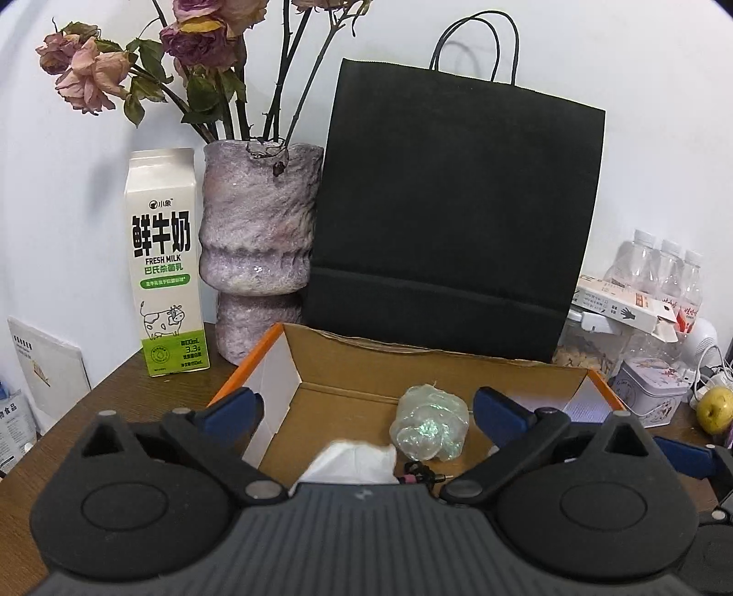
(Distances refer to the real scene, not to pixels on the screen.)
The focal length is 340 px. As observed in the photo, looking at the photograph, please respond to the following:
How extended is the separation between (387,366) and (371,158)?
0.191 m

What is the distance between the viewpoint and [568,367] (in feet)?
0.987

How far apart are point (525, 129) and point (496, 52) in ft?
0.548

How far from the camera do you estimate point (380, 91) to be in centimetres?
25.6

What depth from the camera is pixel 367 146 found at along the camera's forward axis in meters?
0.273

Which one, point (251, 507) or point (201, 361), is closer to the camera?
point (251, 507)

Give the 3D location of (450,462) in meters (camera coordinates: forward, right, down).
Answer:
(0.263, 0.073, 0.133)

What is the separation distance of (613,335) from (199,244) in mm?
451

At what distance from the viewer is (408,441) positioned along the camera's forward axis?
24.5cm

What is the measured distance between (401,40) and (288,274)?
310mm

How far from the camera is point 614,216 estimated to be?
0.357m

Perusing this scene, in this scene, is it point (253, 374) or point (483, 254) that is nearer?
point (253, 374)

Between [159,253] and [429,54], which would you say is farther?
[429,54]

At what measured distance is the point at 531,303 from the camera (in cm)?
29.5

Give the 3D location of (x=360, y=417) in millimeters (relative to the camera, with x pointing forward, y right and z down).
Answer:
(311, -5, 105)

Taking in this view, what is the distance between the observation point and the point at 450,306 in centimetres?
30.9

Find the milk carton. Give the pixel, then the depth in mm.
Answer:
(167, 270), 287 mm

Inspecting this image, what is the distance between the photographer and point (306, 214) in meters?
0.316
